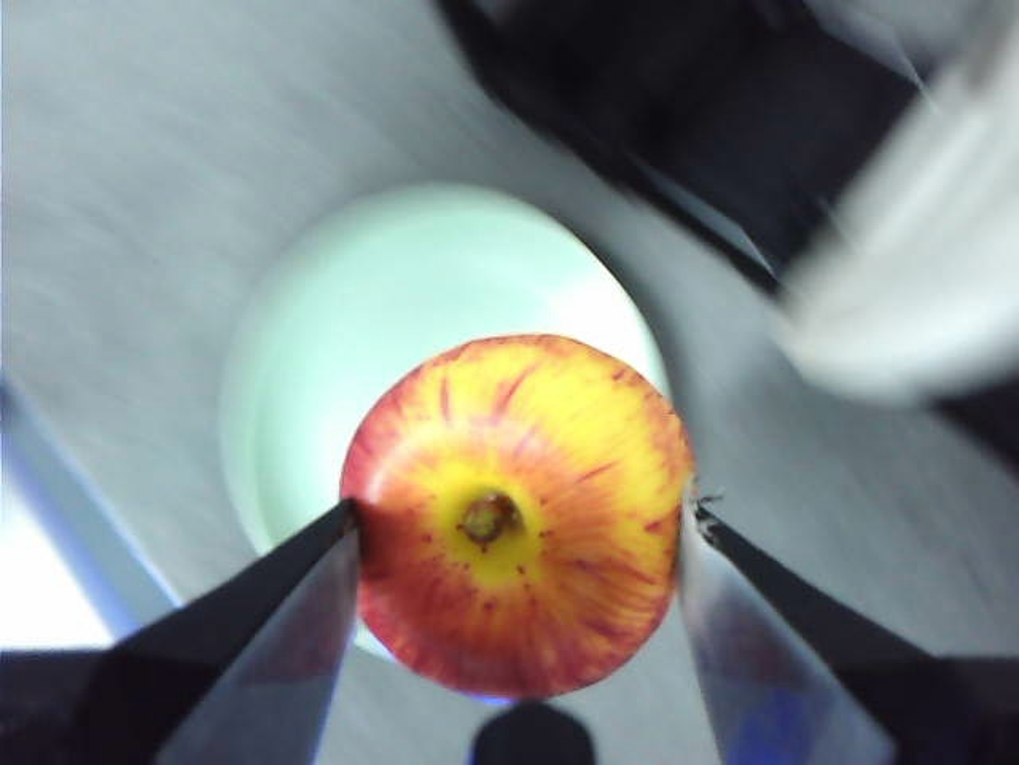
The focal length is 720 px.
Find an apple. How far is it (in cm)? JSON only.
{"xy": [518, 474], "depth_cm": 12.0}
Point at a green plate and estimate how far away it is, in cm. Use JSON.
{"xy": [422, 270], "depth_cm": 34.9}
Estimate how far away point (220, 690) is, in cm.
7.9
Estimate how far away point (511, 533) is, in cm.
12.2
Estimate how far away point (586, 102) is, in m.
0.328
